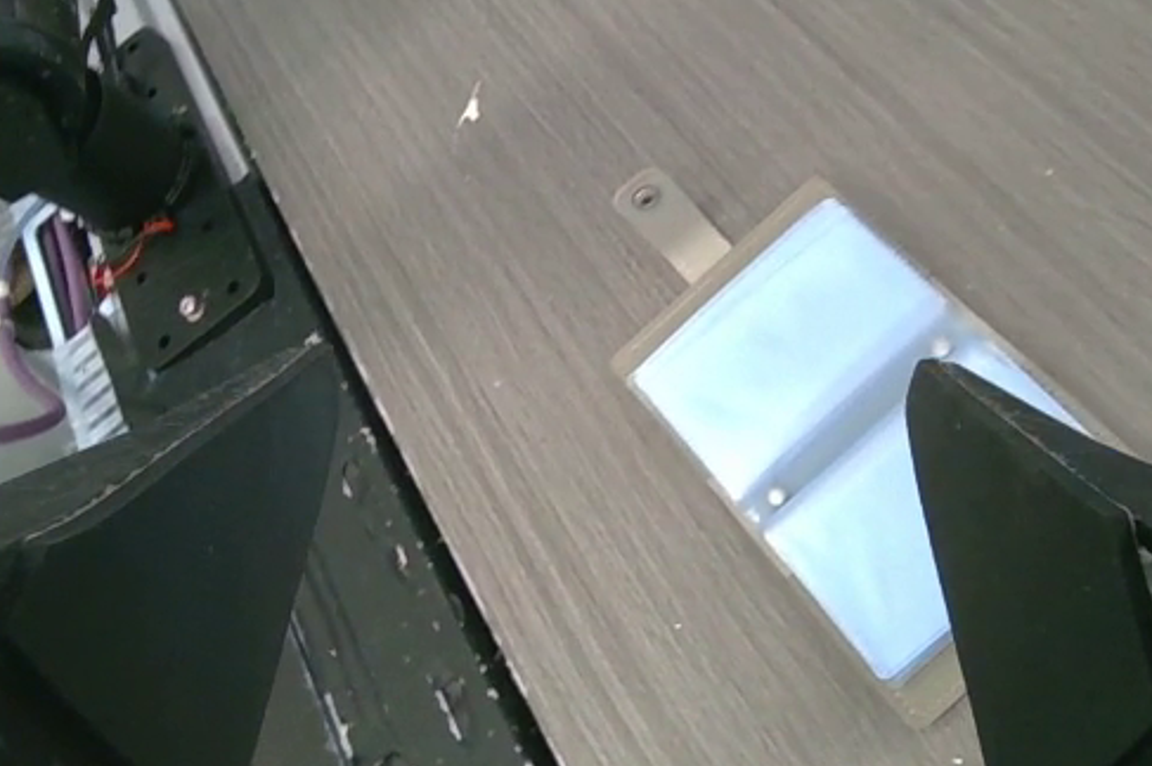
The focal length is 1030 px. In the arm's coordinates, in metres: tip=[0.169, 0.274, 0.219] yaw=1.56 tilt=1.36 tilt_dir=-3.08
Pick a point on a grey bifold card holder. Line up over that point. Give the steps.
Grey bifold card holder: at (769, 365)
Spot straight below the gripper: (846, 585)
Offset right in the image ≈ -0.019 m
Offset up in the image ≈ 0.073 m
Image right, in the arm's axes = (cos(yaw), sin(yaw)) = (cos(1.56), sin(1.56)) = (0.011, 1.000)
Image up, in the arm's axes = (-sin(yaw), cos(yaw)) = (-1.000, 0.011)
Move = offset right × image right + offset up × image up = -0.019 × (0.011, 1.000) + 0.073 × (-1.000, 0.011) = (-0.073, -0.018) m
New position = tip + move = (0.169, 0.274) + (-0.073, -0.018) = (0.096, 0.256) m
Distance to move = √((-0.073)² + (-0.018)²) = 0.075 m
Lined up before the move (within 0.02 m)? 0.075 ≥ 0.02, so no
